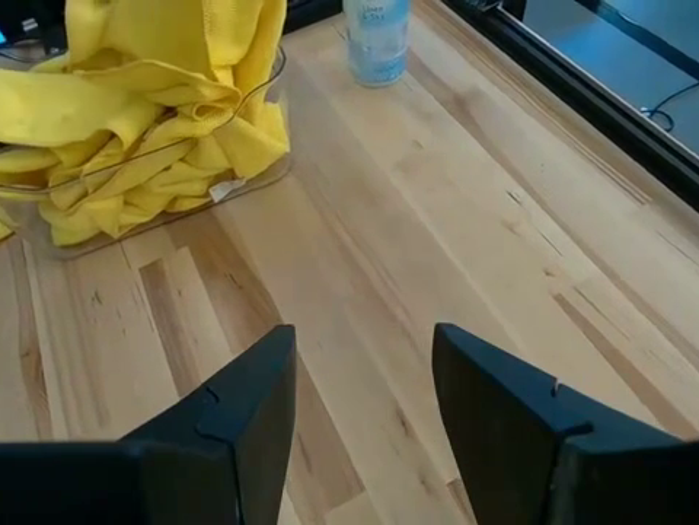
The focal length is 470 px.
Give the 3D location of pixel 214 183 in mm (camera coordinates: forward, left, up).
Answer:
(393, 114, 67)

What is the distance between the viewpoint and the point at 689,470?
0.139 ft

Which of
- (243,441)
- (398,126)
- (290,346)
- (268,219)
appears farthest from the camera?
(398,126)

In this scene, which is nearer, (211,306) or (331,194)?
(211,306)

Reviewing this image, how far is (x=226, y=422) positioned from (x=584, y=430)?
4.7 centimetres

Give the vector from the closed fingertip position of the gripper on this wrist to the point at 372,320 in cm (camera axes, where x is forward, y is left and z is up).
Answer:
(23.6, -1.1, -2.3)

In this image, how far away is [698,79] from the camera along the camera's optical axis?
1.705 m

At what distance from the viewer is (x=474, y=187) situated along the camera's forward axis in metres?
0.403

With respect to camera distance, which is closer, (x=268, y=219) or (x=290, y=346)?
(x=290, y=346)

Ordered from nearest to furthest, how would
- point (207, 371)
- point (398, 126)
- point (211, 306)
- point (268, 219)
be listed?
1. point (207, 371)
2. point (211, 306)
3. point (268, 219)
4. point (398, 126)

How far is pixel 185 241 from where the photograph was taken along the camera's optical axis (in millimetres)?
393

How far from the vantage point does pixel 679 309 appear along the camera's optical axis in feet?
1.099

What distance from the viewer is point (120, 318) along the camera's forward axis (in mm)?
359

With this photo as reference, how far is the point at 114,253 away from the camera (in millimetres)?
392

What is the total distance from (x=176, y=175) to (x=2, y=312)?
18.2 centimetres

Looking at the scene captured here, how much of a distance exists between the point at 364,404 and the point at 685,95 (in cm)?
188.7

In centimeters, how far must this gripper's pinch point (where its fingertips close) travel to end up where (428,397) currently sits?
22.2

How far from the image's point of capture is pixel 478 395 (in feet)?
0.272

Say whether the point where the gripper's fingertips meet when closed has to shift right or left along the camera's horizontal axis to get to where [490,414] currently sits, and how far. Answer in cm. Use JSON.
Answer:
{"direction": "right", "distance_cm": 1.8}

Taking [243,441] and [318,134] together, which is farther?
[318,134]

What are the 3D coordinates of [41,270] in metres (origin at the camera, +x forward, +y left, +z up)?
(0.387, 0.262, -0.007)

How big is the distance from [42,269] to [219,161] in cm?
17.9

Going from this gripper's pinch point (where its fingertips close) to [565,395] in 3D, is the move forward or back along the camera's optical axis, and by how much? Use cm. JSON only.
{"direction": "back", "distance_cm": 3.7}

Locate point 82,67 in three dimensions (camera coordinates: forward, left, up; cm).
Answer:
(35.6, 20.8, 15.2)

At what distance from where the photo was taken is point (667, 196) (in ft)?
1.262

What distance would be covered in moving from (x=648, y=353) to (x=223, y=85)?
0.342m

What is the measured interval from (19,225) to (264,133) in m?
0.245
